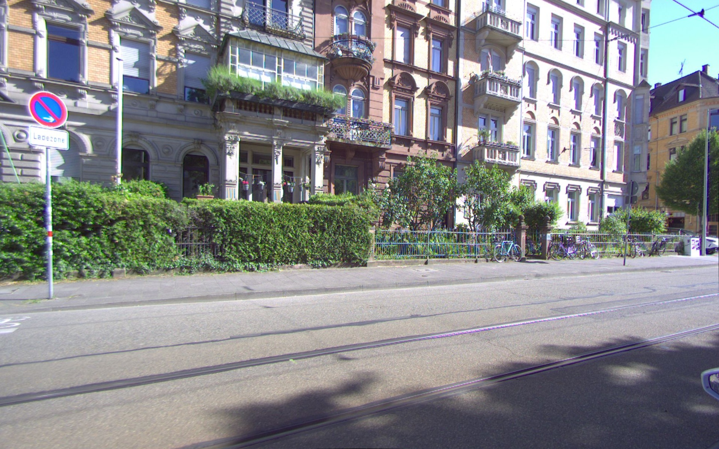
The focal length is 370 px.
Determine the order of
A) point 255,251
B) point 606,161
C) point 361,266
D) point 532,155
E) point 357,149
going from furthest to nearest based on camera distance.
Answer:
point 606,161 → point 532,155 → point 357,149 → point 361,266 → point 255,251

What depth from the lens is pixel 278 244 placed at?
10740 millimetres

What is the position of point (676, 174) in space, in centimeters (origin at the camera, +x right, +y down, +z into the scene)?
(2610, -417, 3064)

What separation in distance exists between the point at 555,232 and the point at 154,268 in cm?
1698

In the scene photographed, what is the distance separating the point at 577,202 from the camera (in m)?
27.4

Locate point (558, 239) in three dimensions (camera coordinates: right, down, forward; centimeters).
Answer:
(901, 54, 1690)

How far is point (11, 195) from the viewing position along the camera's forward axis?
795 cm

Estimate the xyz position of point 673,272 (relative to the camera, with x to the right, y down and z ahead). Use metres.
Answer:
(11.26, 1.58, 13.32)

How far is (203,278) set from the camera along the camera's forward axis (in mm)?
9272

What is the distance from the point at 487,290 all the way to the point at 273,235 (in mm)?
6006

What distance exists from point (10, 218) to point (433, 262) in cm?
1166

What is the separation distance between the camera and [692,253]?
2196cm

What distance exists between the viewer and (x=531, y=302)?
7490mm

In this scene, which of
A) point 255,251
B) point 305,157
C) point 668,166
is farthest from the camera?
point 668,166

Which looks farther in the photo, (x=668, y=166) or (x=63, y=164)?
(x=668, y=166)

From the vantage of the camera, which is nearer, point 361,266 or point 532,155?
point 361,266

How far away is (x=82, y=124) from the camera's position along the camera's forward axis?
13412mm

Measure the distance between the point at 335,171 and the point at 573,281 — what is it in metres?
11.8

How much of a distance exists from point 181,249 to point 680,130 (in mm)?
53612

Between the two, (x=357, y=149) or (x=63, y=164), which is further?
(x=357, y=149)

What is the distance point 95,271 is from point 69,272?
19.0 inches

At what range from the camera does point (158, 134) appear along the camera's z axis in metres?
14.5

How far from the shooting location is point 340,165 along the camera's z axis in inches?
739
